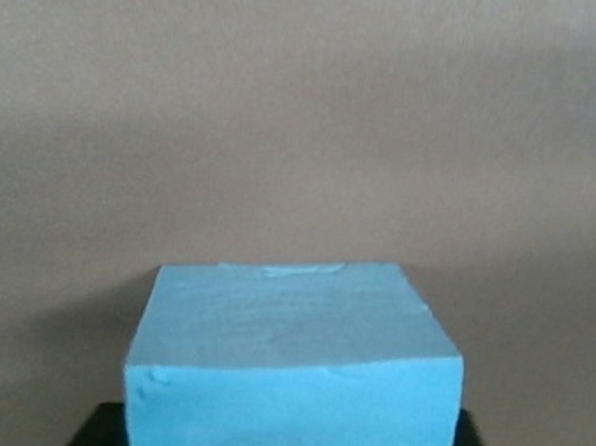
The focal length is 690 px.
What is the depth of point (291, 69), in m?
0.162
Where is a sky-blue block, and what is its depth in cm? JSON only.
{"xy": [295, 390], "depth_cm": 12.2}
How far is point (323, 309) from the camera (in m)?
0.147
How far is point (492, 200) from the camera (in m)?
0.176
